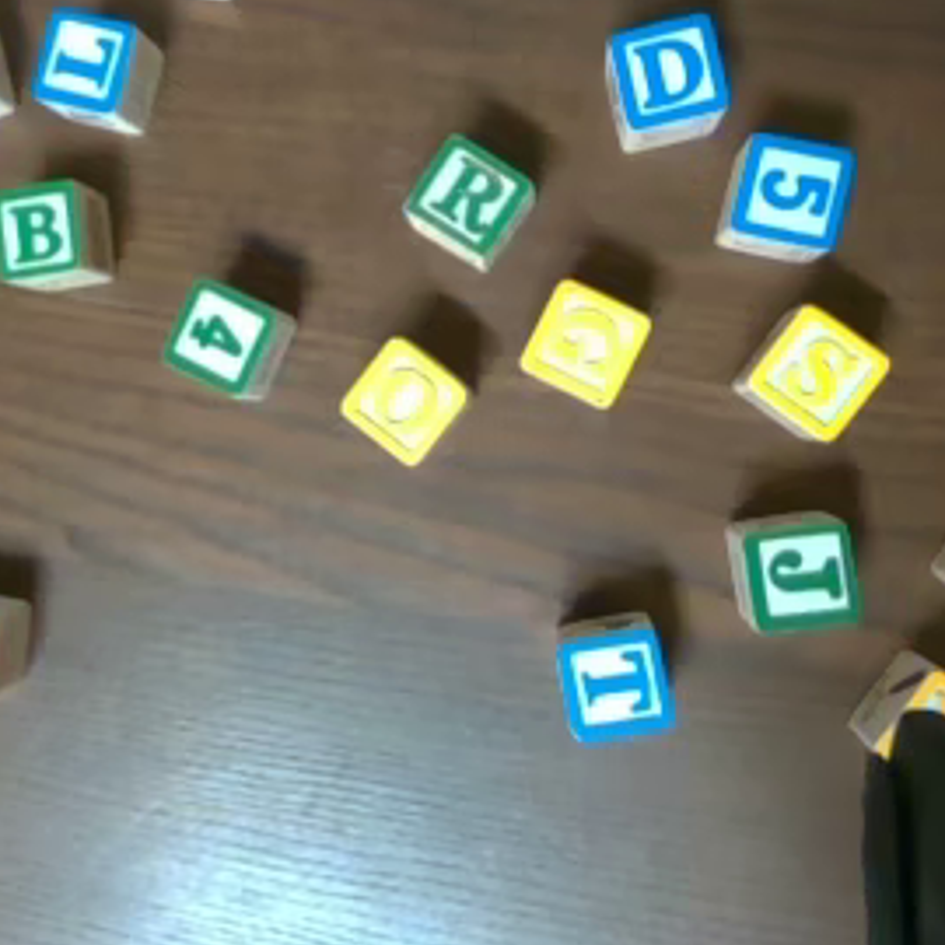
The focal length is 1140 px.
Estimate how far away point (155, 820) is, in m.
0.396
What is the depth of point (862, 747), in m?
0.353
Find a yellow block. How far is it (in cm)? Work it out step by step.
Pixel: (589, 334)
Edges: (539, 320), (632, 367)
Span in pixels = √((632 - 539)² + (367 - 320)²) = 104 px
Physical span ≈ 3.1 cm
Distance = focal length · physical span / span in pixels = 1140 · 3.1 / 104 = 34.0 cm
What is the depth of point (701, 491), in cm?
36.2
